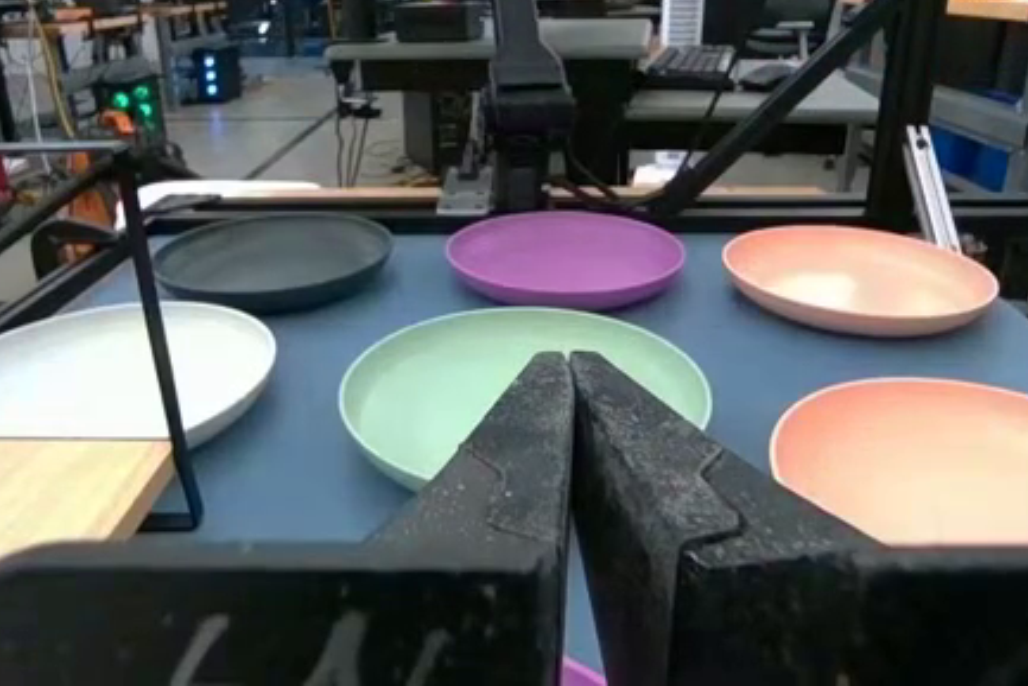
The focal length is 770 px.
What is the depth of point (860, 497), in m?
0.352
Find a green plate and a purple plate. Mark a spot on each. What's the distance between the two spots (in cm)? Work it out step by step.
Green plate: pixel (423, 388), depth ≈ 44.6 cm
Purple plate: pixel (570, 259), depth ≈ 65.5 cm
Gap across the image ≈ 12.9 cm
Depth gap = 65.5 - 44.6 = 20.9 cm
Distance = √(gap across the image² + depth gap²) = √(12.9² + 20.9²) = 24.6 cm
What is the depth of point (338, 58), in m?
1.099
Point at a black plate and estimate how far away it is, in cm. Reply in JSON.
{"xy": [269, 262], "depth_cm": 64.7}
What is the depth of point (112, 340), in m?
0.500
